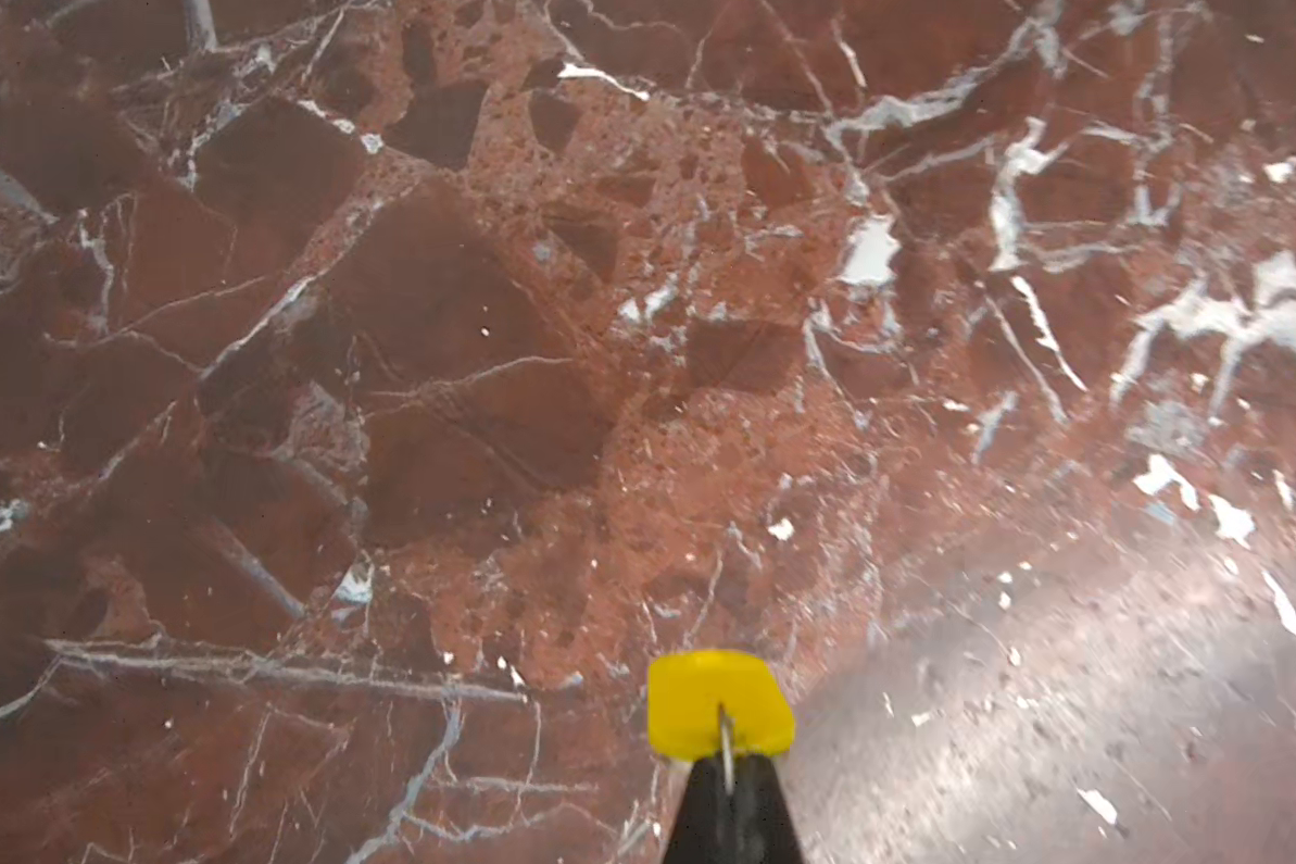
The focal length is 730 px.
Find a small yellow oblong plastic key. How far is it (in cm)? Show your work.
Pixel: (690, 738)
Endpoints: (649, 709), (784, 698)
Apparent size = sqrt((784 - 649)^2 + (709 - 698)^2) = 135 px
True size: about 1.9 cm
Distance from the camera = focal length * true size / apparent size = 730 * 1.9 / 135 = 10.3 cm
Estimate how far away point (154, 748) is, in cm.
21.2
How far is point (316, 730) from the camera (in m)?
0.211
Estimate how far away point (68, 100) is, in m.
0.218
